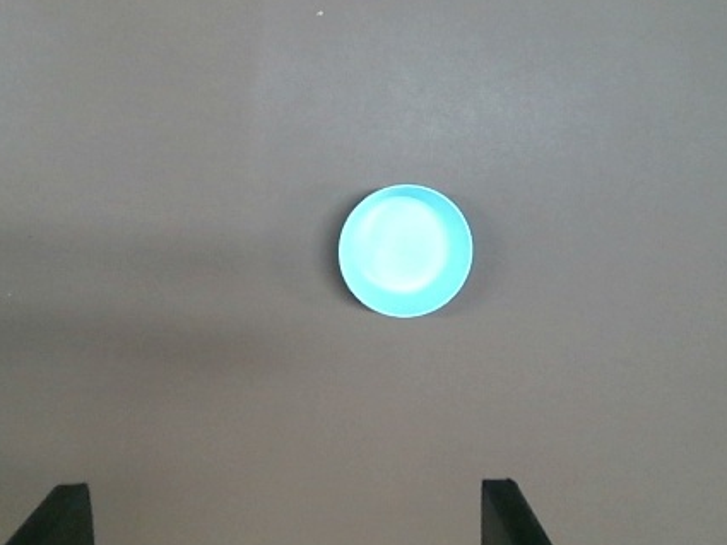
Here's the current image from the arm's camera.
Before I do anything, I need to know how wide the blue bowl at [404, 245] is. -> 121 millimetres
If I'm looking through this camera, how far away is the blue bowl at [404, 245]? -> 623 millimetres
